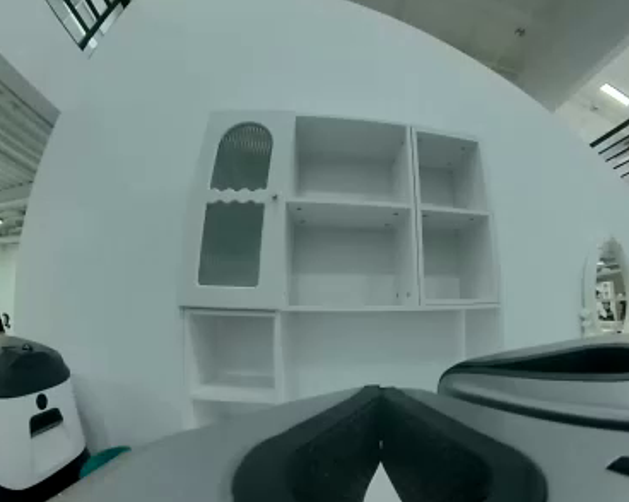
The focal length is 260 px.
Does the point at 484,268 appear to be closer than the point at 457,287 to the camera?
Yes

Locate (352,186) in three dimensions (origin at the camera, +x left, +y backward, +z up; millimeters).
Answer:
(-152, -1041, 265)

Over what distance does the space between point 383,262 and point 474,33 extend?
4817mm

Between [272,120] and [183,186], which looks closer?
[272,120]

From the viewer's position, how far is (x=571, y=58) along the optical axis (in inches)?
87.30

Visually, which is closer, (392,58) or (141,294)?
(141,294)

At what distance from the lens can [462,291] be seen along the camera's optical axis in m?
0.905

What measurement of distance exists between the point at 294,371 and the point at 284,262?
15.81 inches

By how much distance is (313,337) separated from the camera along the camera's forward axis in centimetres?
91.9

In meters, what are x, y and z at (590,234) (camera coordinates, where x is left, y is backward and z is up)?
(-1.567, -0.960, 0.116)

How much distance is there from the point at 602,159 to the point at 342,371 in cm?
224.1

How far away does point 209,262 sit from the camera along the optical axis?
751 millimetres

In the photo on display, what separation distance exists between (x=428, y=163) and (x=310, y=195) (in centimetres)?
51.9

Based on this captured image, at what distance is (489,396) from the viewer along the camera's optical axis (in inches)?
2.75

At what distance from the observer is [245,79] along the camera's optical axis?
1201 millimetres

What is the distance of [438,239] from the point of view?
3.162 ft

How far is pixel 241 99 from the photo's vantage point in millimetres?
1169

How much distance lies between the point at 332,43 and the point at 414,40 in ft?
1.732

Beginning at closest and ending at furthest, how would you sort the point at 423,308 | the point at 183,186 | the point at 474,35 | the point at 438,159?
1. the point at 423,308
2. the point at 438,159
3. the point at 183,186
4. the point at 474,35

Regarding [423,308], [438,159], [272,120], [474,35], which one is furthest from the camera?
[474,35]

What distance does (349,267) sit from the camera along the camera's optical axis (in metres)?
0.966

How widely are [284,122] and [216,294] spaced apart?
22.81 inches

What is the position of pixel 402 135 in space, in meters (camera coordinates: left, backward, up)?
(-0.308, -0.870, 0.432)
